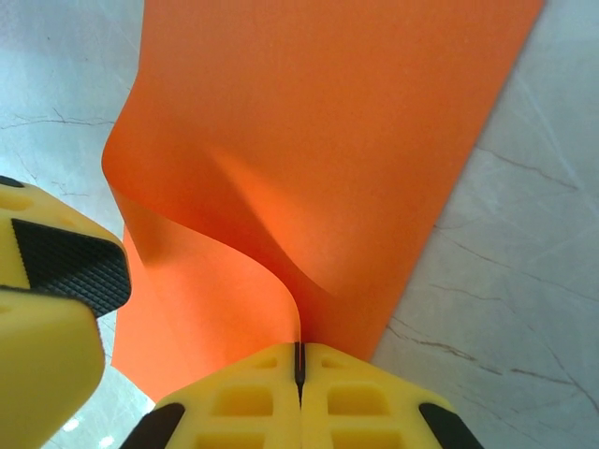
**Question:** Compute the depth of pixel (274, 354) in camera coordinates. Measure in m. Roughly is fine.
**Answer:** In camera coordinates, pixel (274, 354) has a depth of 0.08 m.

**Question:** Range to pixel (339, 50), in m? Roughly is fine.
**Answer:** The estimated depth of pixel (339, 50) from the camera is 0.07 m.

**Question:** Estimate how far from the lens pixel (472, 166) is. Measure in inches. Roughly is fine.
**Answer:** The depth of pixel (472, 166) is 3 in.

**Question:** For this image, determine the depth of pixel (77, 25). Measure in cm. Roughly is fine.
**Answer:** From where the picture was taken, pixel (77, 25) is about 12 cm away.

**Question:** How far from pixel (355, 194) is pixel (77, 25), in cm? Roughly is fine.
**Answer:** The vector from pixel (77, 25) to pixel (355, 194) has a length of 11 cm.

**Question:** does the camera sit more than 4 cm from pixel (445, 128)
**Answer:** yes

